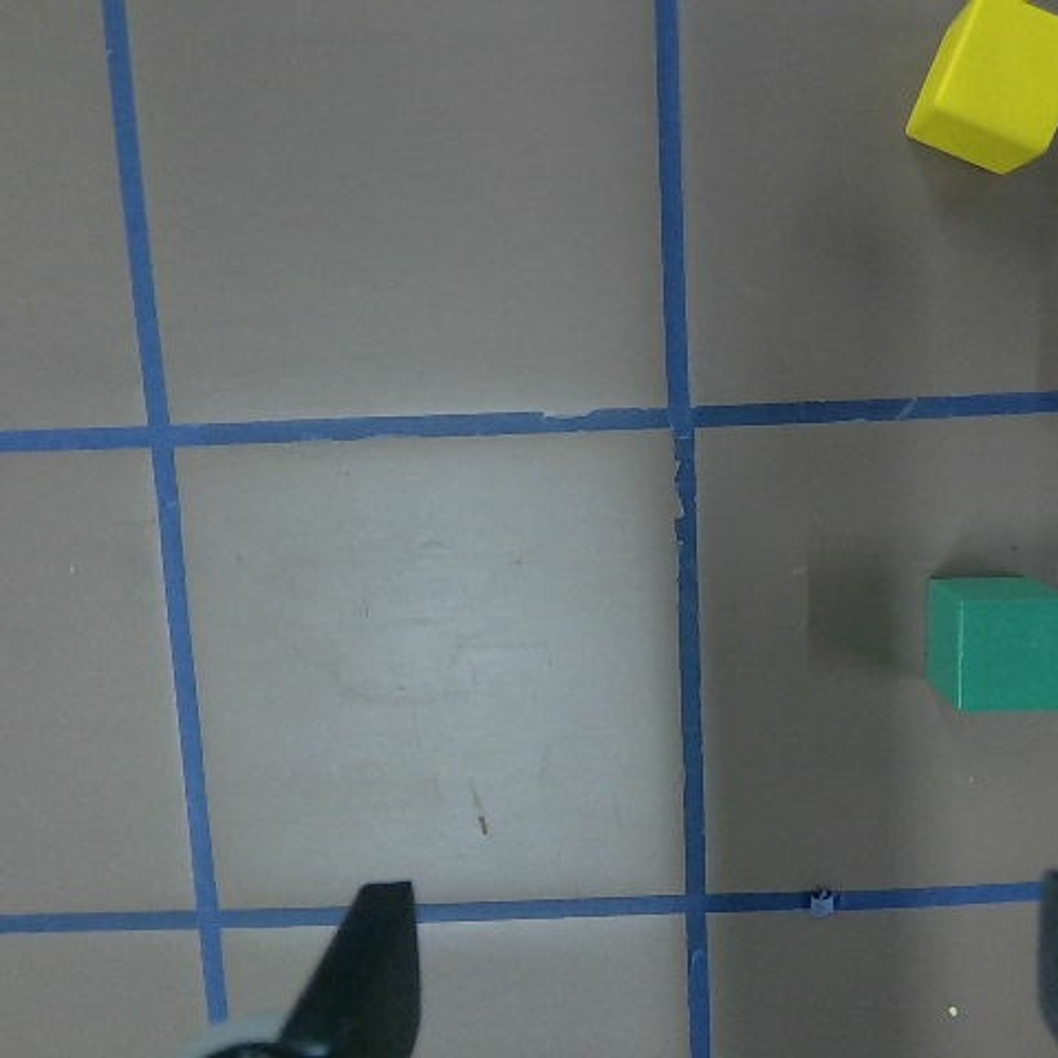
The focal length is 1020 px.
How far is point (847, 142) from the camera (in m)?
0.449
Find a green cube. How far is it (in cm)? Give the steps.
Location: (999, 629)
Edge pixels: (1000, 578), (1000, 710)
Size in the image = 710 - 578 = 132 px
Physical size: about 5.9 cm
Depth = focal length * physical size / size in the image = 1020 * 5.9 / 132 = 45.6 cm
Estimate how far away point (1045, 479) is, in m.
0.472
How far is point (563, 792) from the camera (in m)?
0.495
